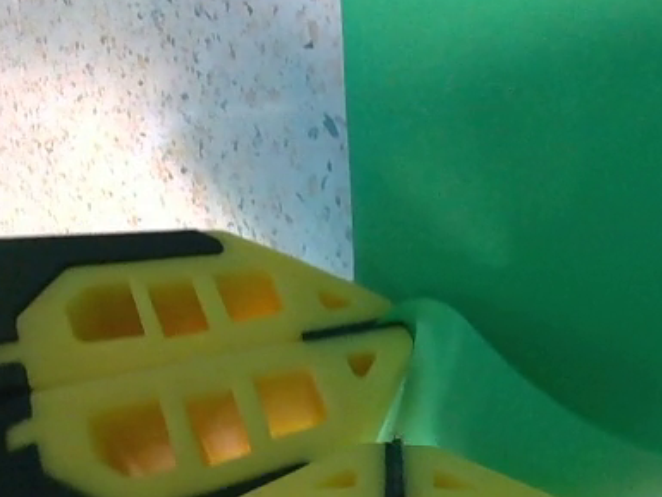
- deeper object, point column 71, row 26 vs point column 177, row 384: Point column 71, row 26.
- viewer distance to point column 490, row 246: 10.6 centimeters.
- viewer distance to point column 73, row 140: 24.9 centimeters.
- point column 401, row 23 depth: 10.9 centimeters.
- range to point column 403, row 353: 11.6 centimeters.
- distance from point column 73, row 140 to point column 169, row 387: 17.9 centimeters.
